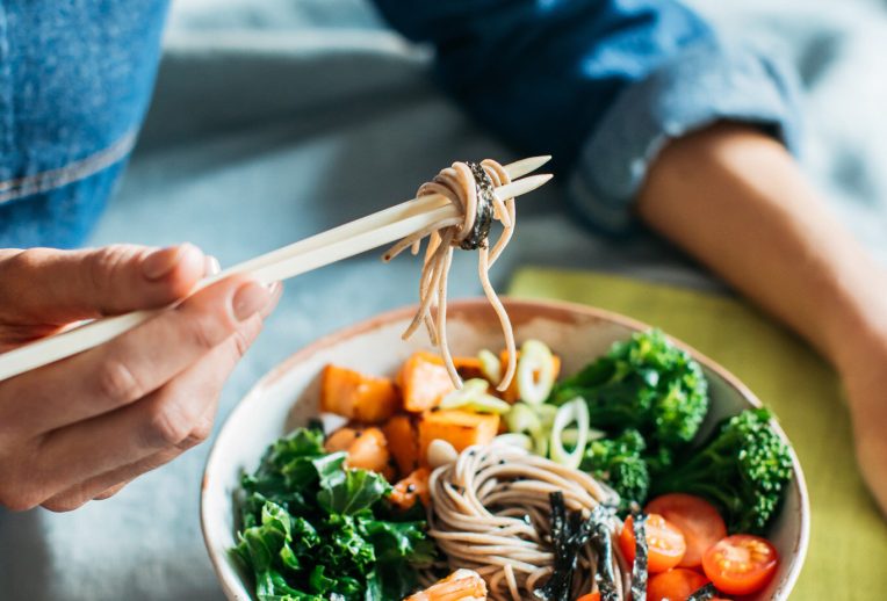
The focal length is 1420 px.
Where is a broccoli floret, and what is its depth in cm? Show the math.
Pixel: (642, 390)
Opposite edges: (563, 381), (707, 400)
Apparent size = √((707 − 563)² + (400 − 381)²) = 145 px
True size ≈ 5.0 cm
Depth = focal length × true size / apparent size = 1420 × 5.0 / 145 = 49.0 cm
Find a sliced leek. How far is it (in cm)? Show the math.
Pixel: (560, 426)
Opposite edges: (563, 464), (576, 398)
Apparent size = √((576 − 563)² + (464 − 398)²) = 67 px
True size ≈ 2.3 cm
Depth = focal length × true size / apparent size = 1420 × 2.3 / 67 = 48.7 cm
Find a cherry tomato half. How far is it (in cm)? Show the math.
Pixel: (691, 523)
Opposite edges: (665, 494), (711, 545)
Apparent size = √((711 − 665)² + (545 − 494)²) = 69 px
True size ≈ 2.2 cm
Depth = focal length × true size / apparent size = 1420 × 2.2 / 69 = 45.3 cm
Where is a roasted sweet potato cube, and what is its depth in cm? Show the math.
Pixel: (456, 429)
Opposite edges: (419, 434), (498, 424)
Apparent size = √((498 − 419)² + (434 − 424)²) = 80 px
True size ≈ 2.7 cm
Depth = focal length × true size / apparent size = 1420 × 2.7 / 80 = 47.9 cm
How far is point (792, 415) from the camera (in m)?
0.55
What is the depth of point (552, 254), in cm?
64.2
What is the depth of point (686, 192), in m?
0.61
